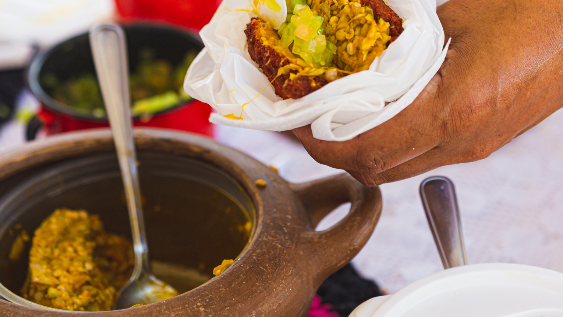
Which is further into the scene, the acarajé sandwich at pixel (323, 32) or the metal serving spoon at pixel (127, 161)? metal serving spoon
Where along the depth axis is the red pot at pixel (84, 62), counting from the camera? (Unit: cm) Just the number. 71
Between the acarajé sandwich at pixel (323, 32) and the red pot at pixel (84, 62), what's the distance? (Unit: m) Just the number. 0.36
